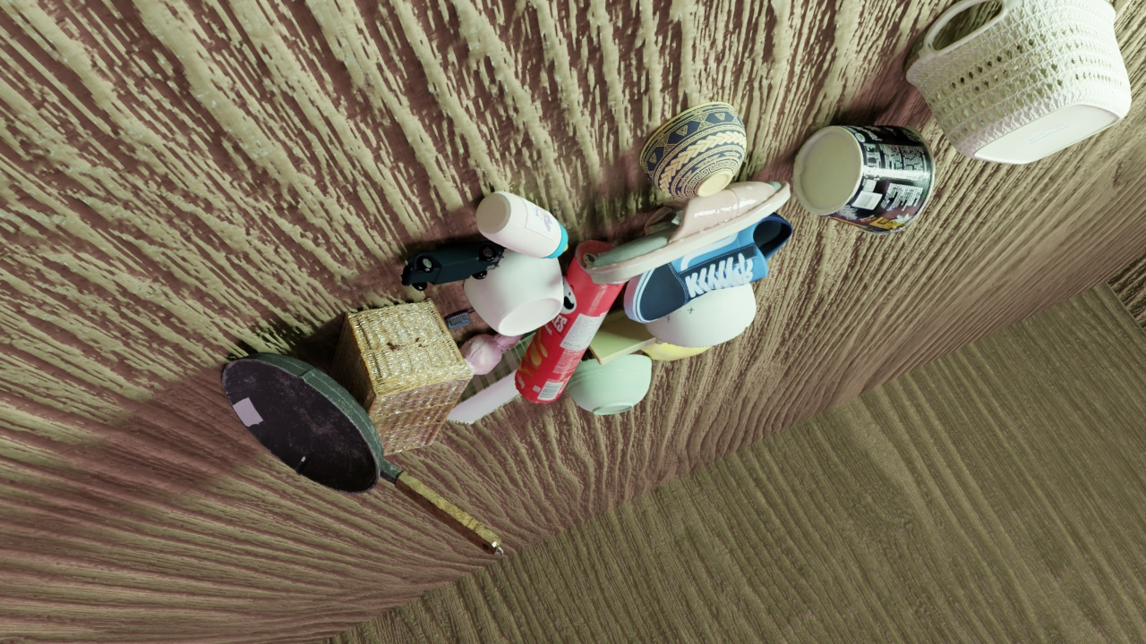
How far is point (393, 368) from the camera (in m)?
0.90
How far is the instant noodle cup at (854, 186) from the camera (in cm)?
98.2
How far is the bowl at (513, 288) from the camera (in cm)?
94.6
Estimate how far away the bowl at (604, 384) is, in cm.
135.7
